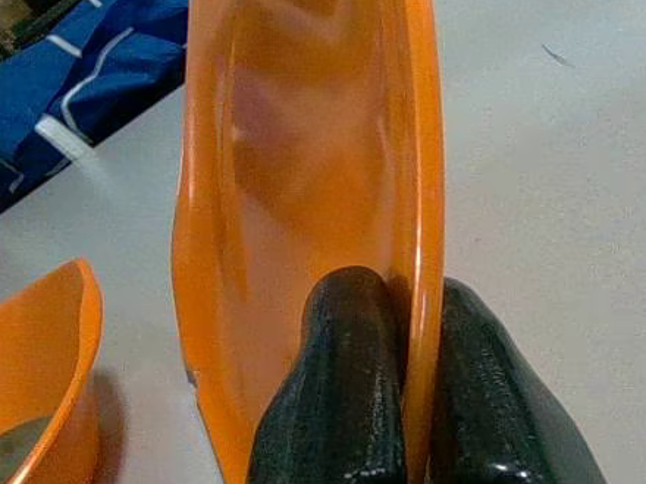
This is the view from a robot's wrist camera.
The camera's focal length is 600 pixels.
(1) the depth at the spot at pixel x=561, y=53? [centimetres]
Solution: 29.3 centimetres
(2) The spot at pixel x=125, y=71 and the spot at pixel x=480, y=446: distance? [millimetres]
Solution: 770 millimetres
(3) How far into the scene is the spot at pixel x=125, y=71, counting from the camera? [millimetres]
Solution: 747 millimetres
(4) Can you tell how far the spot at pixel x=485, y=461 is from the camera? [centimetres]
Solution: 5.9 centimetres
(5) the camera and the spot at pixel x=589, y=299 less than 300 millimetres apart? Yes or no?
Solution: Yes
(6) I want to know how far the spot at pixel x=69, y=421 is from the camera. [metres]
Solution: 0.201 metres
